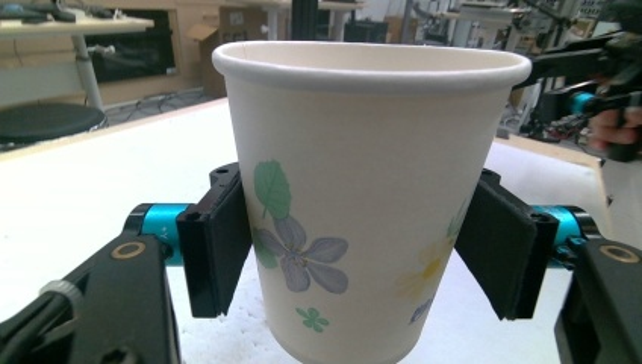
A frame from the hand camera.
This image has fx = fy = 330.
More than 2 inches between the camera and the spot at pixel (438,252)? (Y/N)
Y.
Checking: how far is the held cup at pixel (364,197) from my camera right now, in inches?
2.5
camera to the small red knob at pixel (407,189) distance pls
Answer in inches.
Small red knob not visible.
